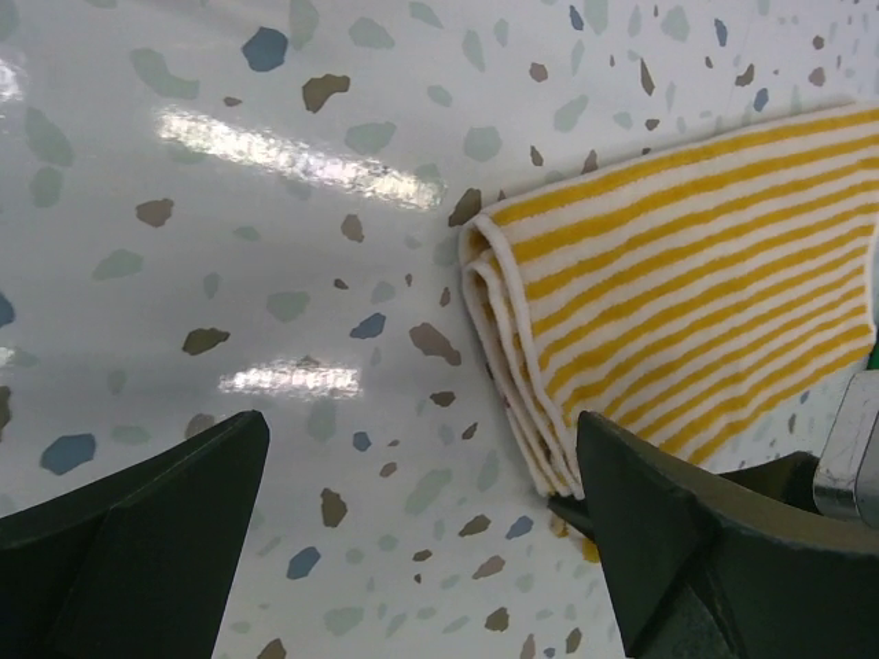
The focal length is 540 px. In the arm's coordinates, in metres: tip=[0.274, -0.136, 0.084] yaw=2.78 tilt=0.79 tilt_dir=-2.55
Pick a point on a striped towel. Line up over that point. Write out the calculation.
Striped towel: at (669, 291)
Spot straight below the gripper: (329, 359)
Offset right in the image ≈ 0.192 m
Offset up in the image ≈ 0.015 m
Image right, in the arm's axes = (cos(yaw), sin(yaw)) = (cos(2.78), sin(2.78)) = (-0.935, 0.354)
Image up, in the arm's axes = (-sin(yaw), cos(yaw)) = (-0.354, -0.935)
Move = offset right × image right + offset up × image up = 0.192 × (-0.935, 0.354) + 0.015 × (-0.354, -0.935) = (-0.185, 0.054) m
Target = tip + move = (0.274, -0.136) + (-0.185, 0.054) = (0.089, -0.082) m
Distance to move = √((-0.185)² + 0.054²) = 0.193 m
Lined up before moving (within 0.02 m)? 0.193 ≥ 0.02, so no
